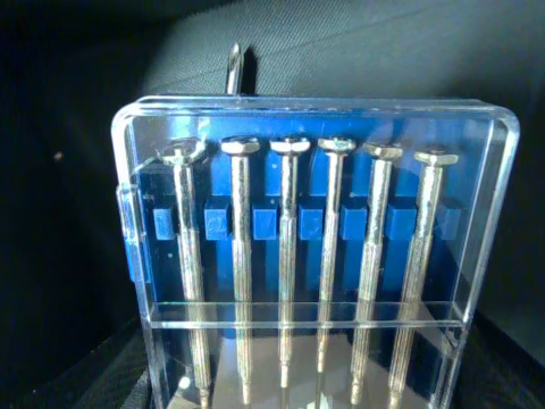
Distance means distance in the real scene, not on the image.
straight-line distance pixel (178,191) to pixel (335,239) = 3.0 centimetres
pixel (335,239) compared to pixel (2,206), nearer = pixel (335,239)
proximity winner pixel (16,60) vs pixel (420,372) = pixel (420,372)
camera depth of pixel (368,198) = 6.8 centimetres
